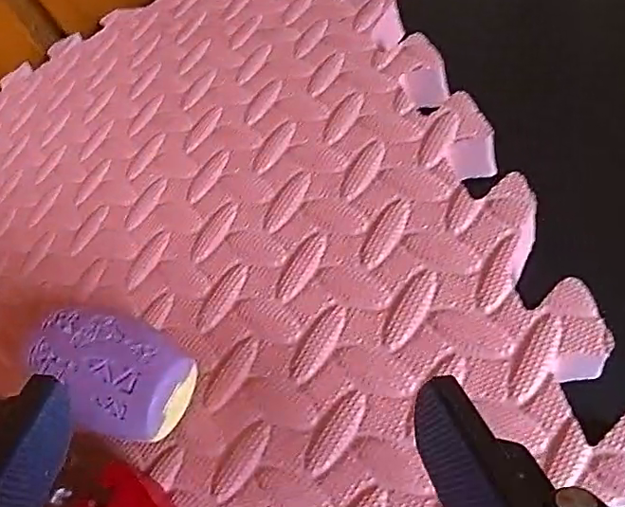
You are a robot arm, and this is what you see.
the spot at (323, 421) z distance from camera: 17.8 centimeters
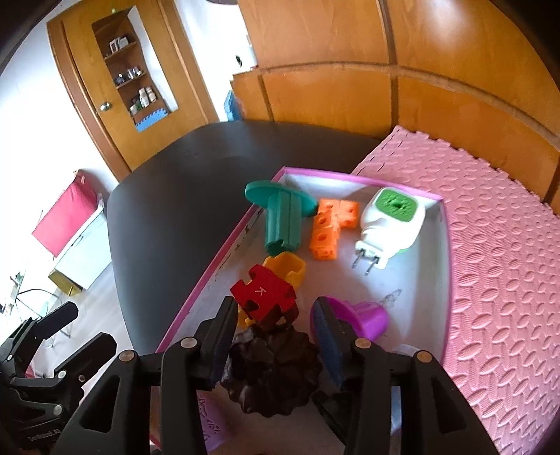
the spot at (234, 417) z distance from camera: 12.0 centimeters
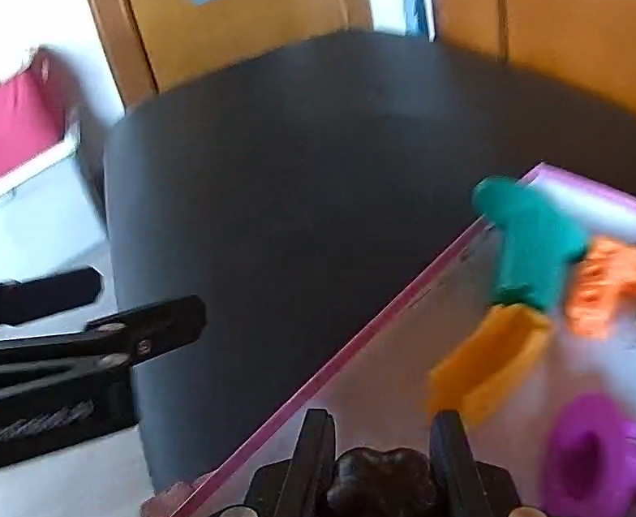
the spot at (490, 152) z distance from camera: 44.1 centimeters
